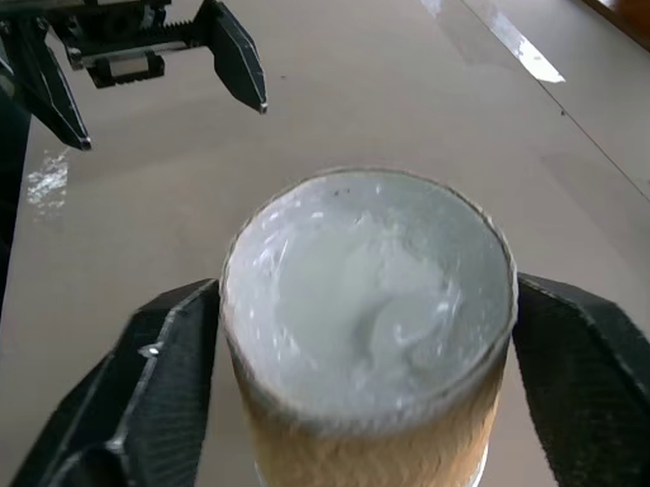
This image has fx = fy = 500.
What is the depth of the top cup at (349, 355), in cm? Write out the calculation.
Physical size ≈ 4.7 cm
Edges: (231, 355), (506, 355)
Size in pixels = 506 - 231 = 275 px
Distance from the camera = focal length · physical size / size in pixels = 500 · 4.7 / 275 = 8.5 cm
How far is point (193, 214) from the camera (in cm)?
32.5
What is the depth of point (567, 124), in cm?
34.1
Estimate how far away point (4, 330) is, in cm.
29.1
